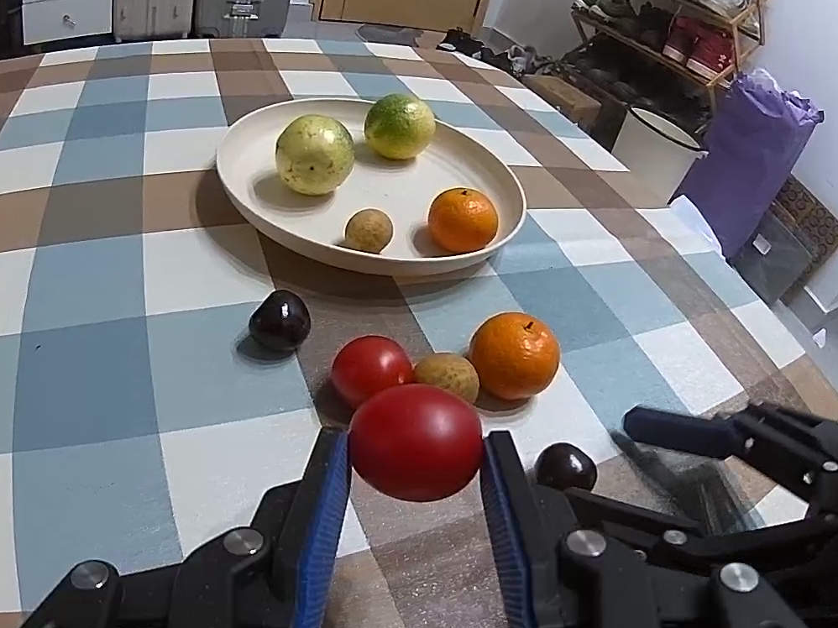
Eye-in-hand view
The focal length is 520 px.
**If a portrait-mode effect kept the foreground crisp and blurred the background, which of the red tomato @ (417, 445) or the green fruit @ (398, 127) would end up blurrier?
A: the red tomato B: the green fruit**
B: the green fruit

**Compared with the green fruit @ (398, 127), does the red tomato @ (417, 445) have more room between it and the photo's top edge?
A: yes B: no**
A: yes

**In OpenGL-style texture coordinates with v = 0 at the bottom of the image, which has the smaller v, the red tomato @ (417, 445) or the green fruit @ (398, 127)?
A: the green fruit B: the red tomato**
B: the red tomato

